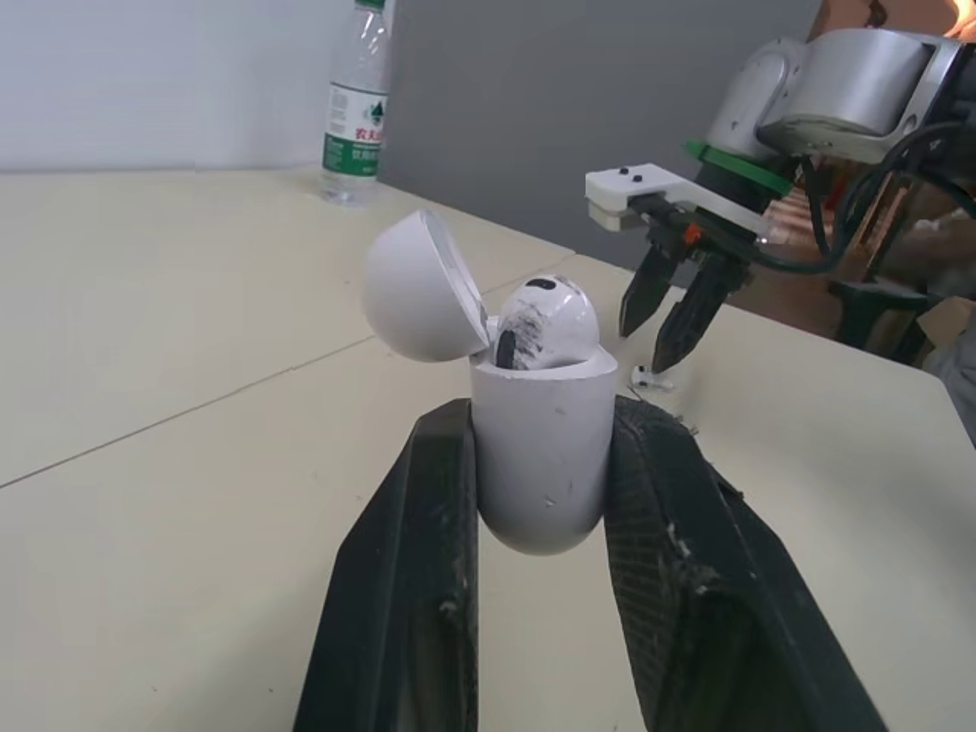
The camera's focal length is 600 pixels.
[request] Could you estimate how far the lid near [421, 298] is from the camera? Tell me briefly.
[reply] Depth: 8 centimetres.
